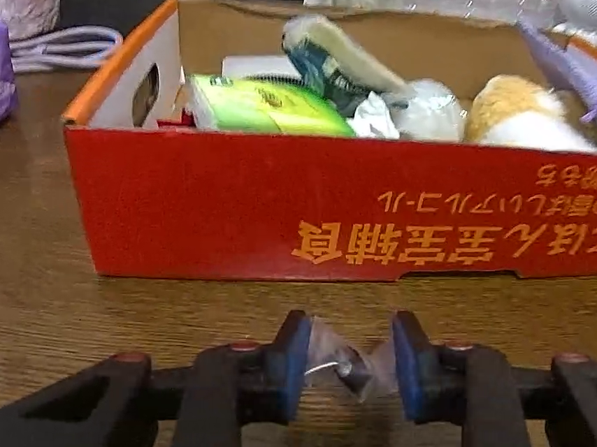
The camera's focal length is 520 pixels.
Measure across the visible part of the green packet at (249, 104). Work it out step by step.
Physical span ≈ 6.8 cm
Edge pixels: (189, 100), (337, 111)
Apparent span = √((337 - 189)² + (111 - 100)²) = 148 px
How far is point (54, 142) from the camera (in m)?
0.297
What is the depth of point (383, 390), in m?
0.172
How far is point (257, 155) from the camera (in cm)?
17.8
